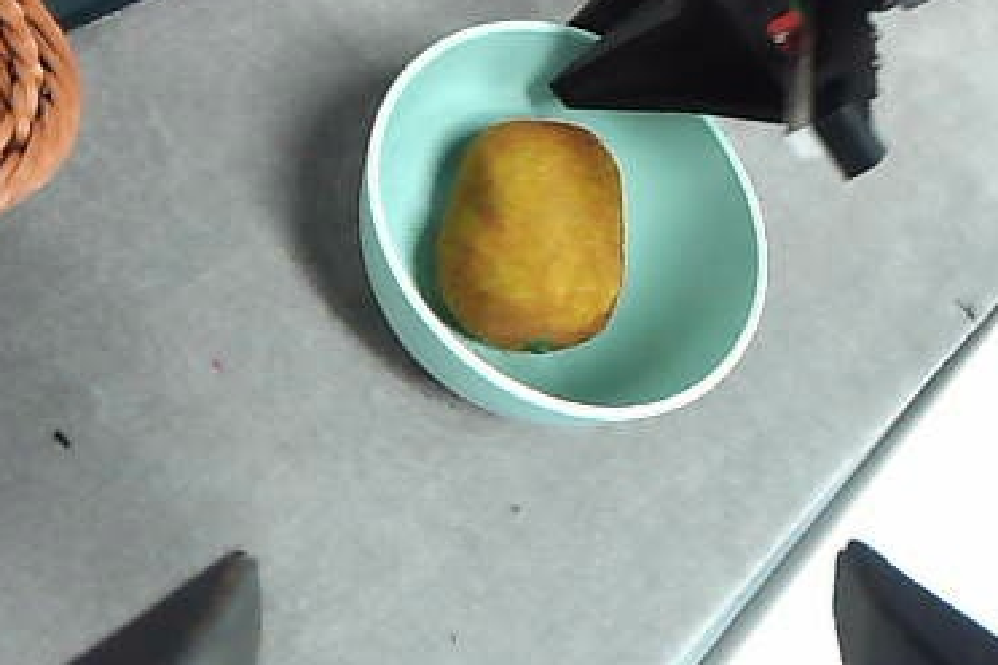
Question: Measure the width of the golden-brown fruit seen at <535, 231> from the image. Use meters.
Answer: 0.052 m, roughly.

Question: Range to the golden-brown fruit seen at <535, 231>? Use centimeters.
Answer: 33.6 cm or so.

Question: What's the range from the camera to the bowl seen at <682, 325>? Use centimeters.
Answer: Depth: 35.9 cm.

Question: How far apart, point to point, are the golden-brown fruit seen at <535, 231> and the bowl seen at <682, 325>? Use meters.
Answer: Roughly 0.056 m in a straight line.

